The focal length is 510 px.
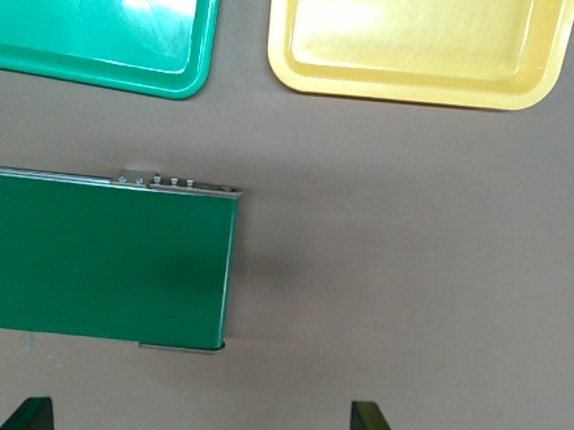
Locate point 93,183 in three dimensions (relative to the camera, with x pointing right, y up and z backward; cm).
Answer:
(-16.9, 2.7, -42.8)

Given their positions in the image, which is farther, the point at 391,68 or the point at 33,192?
the point at 391,68

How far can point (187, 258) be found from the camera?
453 millimetres

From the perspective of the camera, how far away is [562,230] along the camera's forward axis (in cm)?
54.9

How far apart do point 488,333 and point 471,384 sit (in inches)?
2.58

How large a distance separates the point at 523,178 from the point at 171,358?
415mm

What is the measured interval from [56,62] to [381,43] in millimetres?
299

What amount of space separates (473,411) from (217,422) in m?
0.30

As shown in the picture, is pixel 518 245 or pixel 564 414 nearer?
pixel 518 245

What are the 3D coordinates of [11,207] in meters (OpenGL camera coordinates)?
(-0.243, 0.007, -0.423)

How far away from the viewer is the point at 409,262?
54.4 centimetres

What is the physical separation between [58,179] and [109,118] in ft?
0.29

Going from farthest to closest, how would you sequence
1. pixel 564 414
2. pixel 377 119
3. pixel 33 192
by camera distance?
pixel 564 414 → pixel 377 119 → pixel 33 192

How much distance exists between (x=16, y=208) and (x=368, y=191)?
333 millimetres

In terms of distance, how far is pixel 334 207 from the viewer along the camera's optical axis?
0.52 meters

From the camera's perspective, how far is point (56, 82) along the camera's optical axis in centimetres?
46.6

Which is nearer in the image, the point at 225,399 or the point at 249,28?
the point at 249,28

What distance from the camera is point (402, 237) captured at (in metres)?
0.54

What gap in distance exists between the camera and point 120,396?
21.98 inches

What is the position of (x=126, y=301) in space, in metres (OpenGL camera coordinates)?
(-0.150, -0.080, -0.456)

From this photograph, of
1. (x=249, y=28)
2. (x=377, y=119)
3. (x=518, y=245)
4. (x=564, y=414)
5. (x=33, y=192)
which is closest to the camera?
(x=33, y=192)

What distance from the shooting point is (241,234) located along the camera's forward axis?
0.52m

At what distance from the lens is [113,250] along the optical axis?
443 mm
